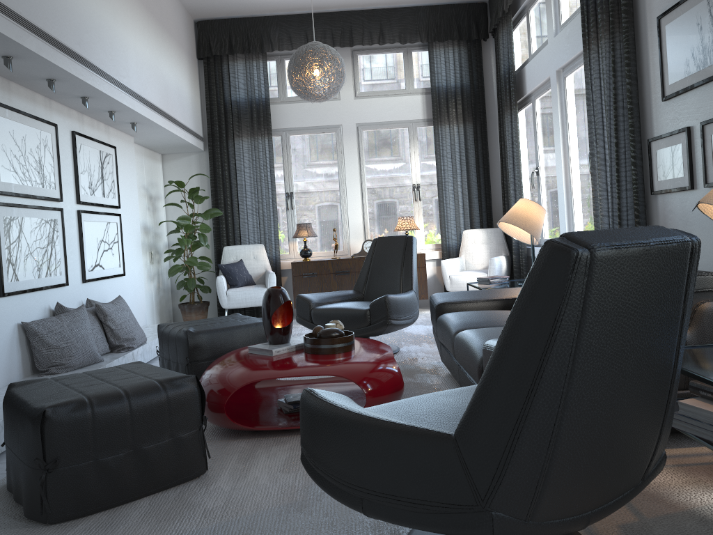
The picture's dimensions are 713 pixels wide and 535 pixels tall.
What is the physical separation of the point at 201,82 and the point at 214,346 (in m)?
4.20

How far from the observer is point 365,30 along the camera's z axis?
6.70 metres

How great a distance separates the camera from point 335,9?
670 centimetres

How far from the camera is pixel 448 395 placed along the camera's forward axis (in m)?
1.75

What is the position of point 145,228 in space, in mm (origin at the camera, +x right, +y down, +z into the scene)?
(-2109, -146, 6179)

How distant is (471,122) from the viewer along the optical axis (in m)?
6.78

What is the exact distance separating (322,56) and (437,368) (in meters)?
3.10

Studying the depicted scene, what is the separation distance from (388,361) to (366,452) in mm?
1441

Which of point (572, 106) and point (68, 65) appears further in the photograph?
point (572, 106)

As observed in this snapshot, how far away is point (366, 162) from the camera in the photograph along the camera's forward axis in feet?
22.7

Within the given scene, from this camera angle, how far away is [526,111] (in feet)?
20.3

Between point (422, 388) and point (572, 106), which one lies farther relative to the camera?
point (572, 106)

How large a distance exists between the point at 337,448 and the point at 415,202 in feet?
18.3

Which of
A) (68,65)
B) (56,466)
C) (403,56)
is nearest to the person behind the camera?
(56,466)

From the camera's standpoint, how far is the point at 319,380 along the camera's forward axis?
136 inches

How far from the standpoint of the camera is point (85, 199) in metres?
4.53

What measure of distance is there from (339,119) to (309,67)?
1767 millimetres

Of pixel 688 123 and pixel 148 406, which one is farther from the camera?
pixel 688 123

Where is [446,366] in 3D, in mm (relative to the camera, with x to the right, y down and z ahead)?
(511, 699, 3498)

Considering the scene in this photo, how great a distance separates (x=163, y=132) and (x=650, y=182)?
402cm

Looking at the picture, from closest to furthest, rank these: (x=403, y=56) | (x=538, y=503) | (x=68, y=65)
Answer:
(x=538, y=503) < (x=68, y=65) < (x=403, y=56)

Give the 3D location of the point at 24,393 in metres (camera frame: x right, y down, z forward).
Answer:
(-1.18, 0.53, 2.19)

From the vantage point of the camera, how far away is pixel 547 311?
1091mm
